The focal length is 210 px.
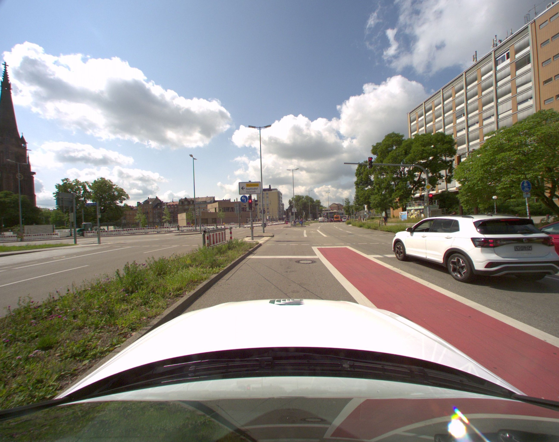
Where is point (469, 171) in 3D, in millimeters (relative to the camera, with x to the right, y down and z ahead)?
(15161, -3921, 17057)

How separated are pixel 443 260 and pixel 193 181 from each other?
35853mm

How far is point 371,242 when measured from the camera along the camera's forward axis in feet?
42.5

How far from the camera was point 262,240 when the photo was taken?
15.9 m

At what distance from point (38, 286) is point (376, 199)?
990 inches

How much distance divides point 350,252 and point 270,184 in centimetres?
901

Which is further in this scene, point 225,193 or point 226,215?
point 226,215

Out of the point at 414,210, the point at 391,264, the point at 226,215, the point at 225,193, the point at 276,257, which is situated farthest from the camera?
the point at 226,215

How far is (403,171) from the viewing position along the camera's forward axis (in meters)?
48.0

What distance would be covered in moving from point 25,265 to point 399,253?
14990 mm

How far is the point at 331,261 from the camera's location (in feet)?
25.1

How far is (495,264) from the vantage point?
430cm

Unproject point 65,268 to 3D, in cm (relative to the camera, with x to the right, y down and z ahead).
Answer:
(-747, 165, 718)

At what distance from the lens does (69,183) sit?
7540 centimetres

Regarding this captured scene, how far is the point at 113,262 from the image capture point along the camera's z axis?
314 inches

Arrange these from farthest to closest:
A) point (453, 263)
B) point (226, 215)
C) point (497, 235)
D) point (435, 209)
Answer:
1. point (226, 215)
2. point (435, 209)
3. point (453, 263)
4. point (497, 235)

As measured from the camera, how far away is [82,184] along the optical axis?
7806 cm

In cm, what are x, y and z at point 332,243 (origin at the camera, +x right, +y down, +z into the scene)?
(309, 147, 1316)

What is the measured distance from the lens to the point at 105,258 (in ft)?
30.0

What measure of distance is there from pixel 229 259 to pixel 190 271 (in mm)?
2209

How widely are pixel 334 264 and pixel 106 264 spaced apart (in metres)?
8.26

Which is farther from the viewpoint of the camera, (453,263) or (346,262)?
(346,262)

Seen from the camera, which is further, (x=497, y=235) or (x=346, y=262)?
(x=346, y=262)
